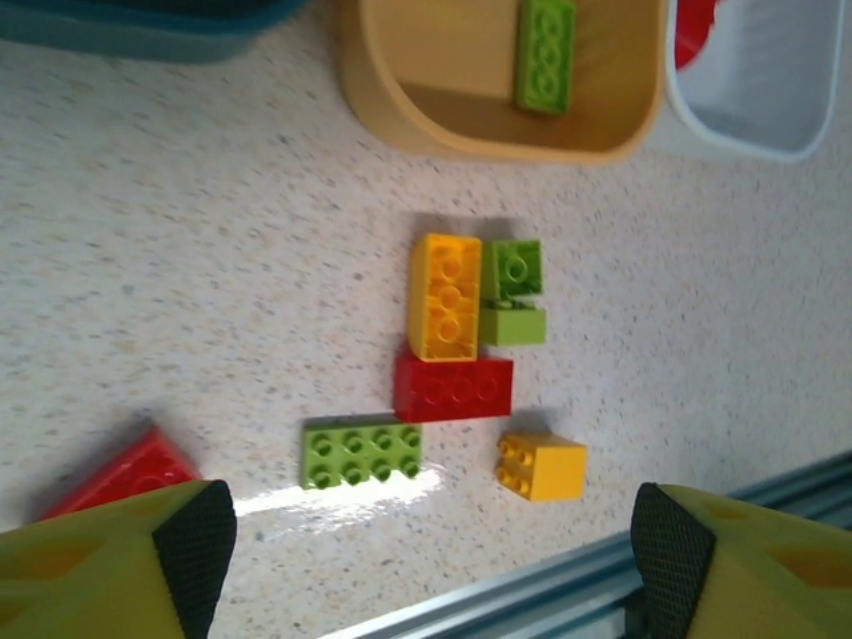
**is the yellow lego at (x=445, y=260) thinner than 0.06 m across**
yes

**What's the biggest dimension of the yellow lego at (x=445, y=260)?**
approximately 0.064 m

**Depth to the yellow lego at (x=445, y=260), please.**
approximately 0.264 m

